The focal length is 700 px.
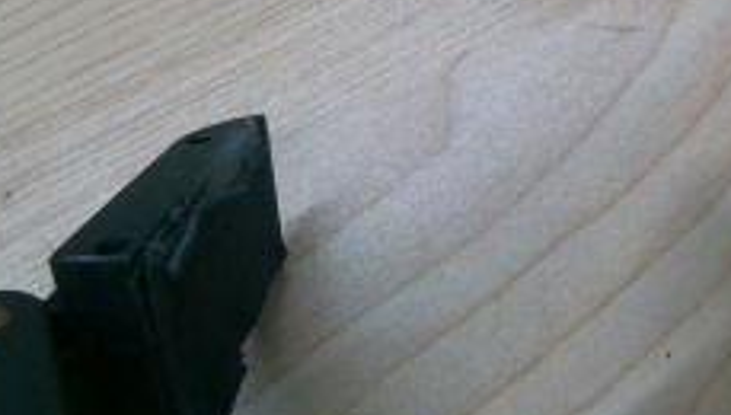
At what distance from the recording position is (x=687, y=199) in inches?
4.02

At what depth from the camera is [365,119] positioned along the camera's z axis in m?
0.116

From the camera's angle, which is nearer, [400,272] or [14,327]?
[14,327]

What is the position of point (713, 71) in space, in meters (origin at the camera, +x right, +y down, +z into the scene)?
(0.059, -0.023, 0.110)

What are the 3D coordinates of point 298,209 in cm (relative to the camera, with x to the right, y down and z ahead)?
(-1.0, 0.0, 11.2)

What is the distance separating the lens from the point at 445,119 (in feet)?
0.374

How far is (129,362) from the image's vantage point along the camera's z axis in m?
0.070

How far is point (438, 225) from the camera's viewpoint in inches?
4.21

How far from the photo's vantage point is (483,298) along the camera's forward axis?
0.333 feet

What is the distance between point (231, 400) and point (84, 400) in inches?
0.72

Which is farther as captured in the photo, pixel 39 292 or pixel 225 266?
pixel 39 292

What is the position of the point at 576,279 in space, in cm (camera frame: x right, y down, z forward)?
(3.1, 1.1, 10.0)

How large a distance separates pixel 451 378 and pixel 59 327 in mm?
50

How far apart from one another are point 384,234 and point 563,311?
29 mm

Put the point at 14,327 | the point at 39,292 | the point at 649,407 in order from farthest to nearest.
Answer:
1. the point at 39,292
2. the point at 649,407
3. the point at 14,327

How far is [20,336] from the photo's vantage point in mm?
67

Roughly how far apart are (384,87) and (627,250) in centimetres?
4.8

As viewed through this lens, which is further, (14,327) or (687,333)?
(687,333)

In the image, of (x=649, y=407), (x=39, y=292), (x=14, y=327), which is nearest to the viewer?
(x=14, y=327)

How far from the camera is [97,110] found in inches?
4.89

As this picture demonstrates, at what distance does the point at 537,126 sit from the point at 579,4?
0.026 metres

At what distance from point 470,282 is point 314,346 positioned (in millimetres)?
24

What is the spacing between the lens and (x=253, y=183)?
8.8 centimetres
